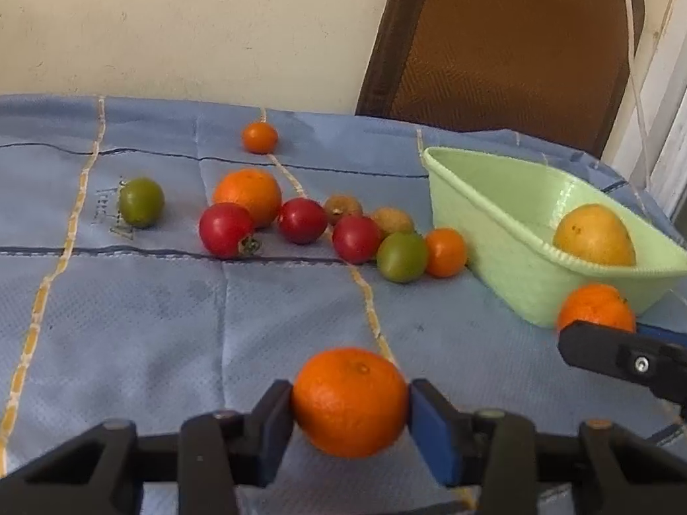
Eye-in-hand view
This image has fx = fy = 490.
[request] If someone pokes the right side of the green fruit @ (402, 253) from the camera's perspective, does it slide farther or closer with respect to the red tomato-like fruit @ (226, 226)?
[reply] Closer.
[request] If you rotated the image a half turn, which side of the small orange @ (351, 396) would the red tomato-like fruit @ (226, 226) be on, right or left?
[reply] Right.
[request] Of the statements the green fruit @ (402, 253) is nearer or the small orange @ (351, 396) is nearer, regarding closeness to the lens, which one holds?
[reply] The small orange is nearer.
